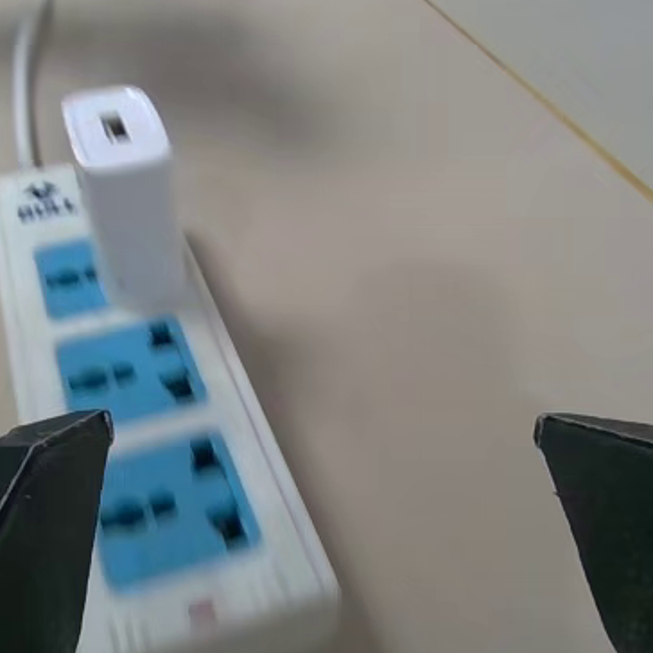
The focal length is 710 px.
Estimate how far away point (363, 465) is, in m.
0.210
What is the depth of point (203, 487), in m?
0.173
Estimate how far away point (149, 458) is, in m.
0.178
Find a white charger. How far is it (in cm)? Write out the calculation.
Location: (115, 126)
Edges: (106, 89), (160, 305)
Size in the image = sqrt((160 - 106)^2 + (305 - 89)^2) = 223 px
Physical size: about 6.3 cm
Depth = focal length * physical size / size in the image = 710 * 6.3 / 223 = 20.1 cm
